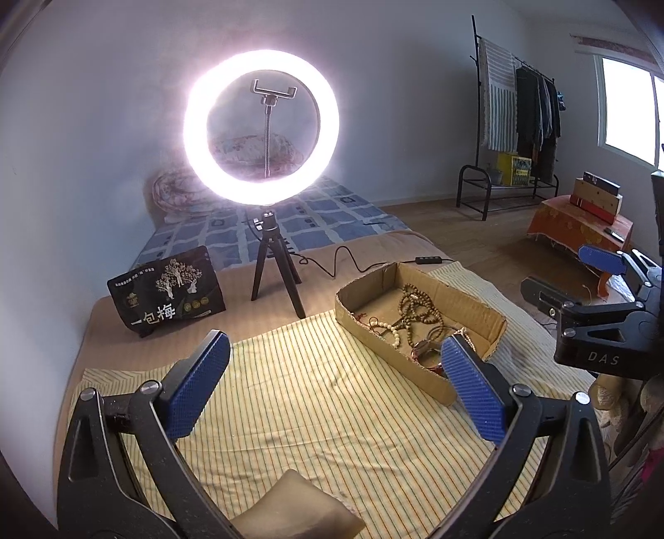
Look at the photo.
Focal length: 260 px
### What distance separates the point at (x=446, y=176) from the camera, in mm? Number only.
2074

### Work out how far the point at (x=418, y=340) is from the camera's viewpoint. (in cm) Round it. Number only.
40

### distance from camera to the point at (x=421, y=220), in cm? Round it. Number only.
175

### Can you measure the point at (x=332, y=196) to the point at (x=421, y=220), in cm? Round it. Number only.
82

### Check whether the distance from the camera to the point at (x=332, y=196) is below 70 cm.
No

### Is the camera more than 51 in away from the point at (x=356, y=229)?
No

